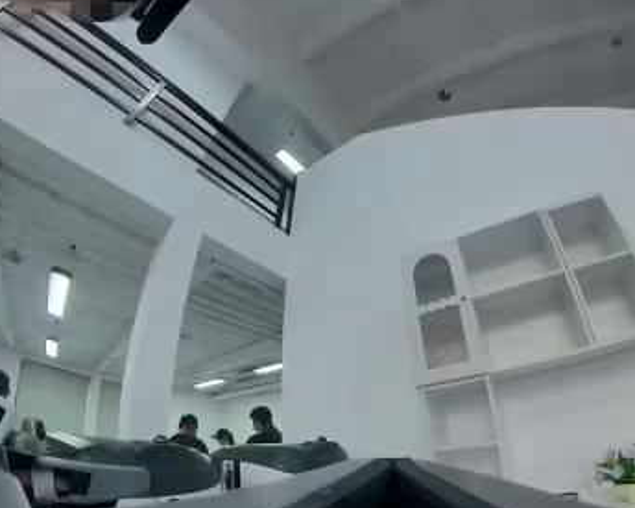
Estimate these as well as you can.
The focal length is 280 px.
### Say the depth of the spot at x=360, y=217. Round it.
217 centimetres from the camera.

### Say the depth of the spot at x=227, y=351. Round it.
465 centimetres from the camera.

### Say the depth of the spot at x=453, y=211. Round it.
159 centimetres from the camera.

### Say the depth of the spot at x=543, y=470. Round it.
62 centimetres from the camera.

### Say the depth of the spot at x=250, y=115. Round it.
444 centimetres from the camera.

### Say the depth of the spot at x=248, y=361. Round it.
499 centimetres from the camera.

